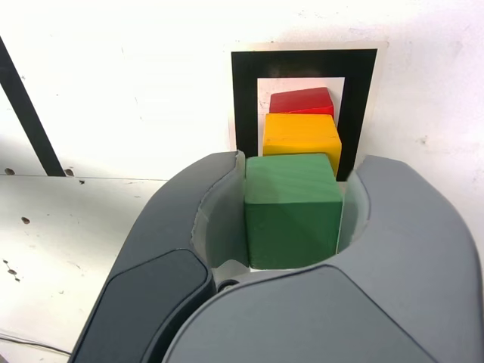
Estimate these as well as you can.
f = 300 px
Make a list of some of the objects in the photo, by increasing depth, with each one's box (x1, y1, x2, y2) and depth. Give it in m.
1. yellow block: [263, 113, 342, 175]; 0.164 m
2. red block: [269, 88, 334, 118]; 0.192 m

